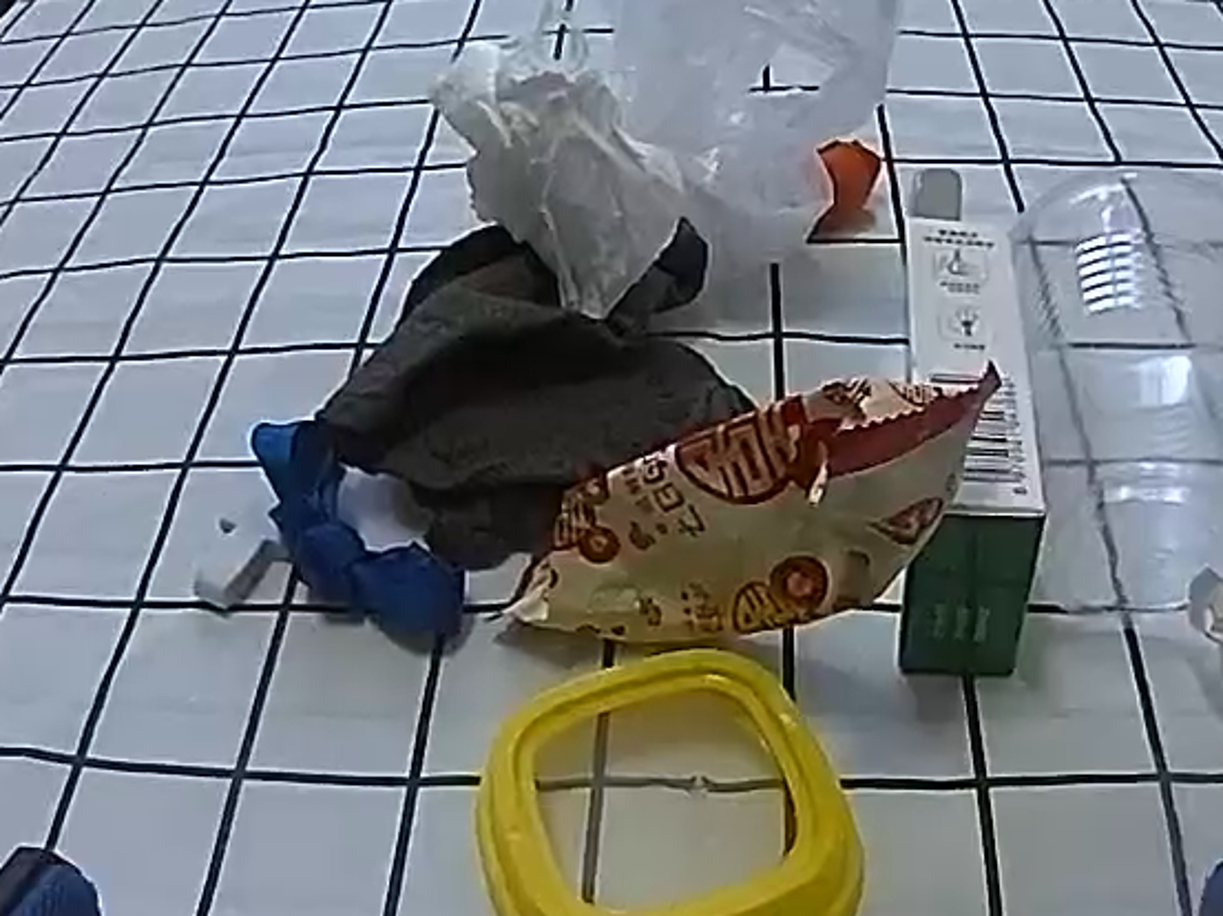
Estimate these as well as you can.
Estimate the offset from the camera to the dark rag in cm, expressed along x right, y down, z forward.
(-3.6, -3.0, 32.3)

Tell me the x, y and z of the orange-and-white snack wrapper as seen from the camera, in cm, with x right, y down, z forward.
(2.7, -0.1, 25.1)

